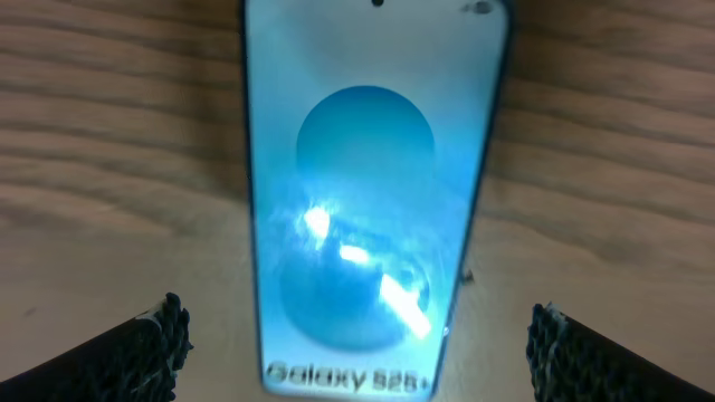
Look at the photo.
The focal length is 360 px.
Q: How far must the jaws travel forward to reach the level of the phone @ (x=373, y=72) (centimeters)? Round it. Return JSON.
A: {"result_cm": 4}
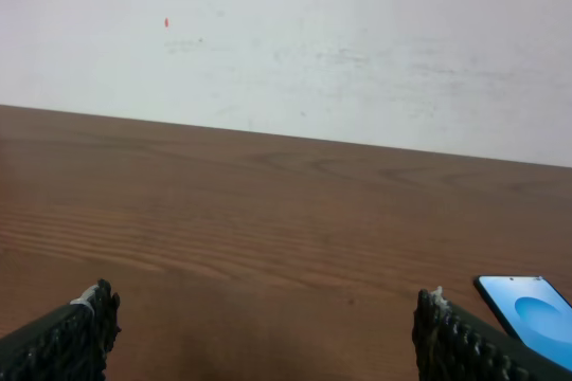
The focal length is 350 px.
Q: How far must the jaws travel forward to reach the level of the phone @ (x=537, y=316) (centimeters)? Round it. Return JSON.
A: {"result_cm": 15}
